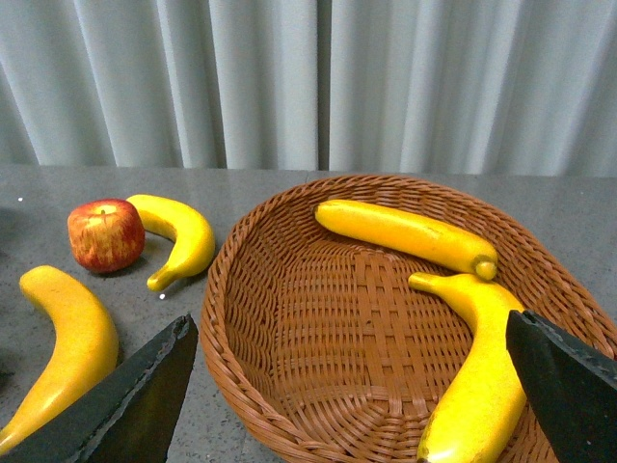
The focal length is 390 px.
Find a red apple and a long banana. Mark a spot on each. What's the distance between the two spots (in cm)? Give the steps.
Red apple: at (106, 227), depth ≈ 35.7 cm
Long banana: at (474, 419), depth ≈ 18.8 cm
Offset in the image plane ≈ 28.9 cm
Depth offset = 35.7 − 18.8 = 16.9 cm
Distance = √(offset in the image plane² + depth offset²) = √(28.9² + 16.9²) = 33.5 cm
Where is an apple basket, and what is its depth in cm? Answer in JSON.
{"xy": [331, 357], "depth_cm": 27.7}
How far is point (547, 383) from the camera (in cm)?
8.0
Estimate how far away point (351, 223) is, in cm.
38.1
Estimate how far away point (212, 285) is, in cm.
26.2
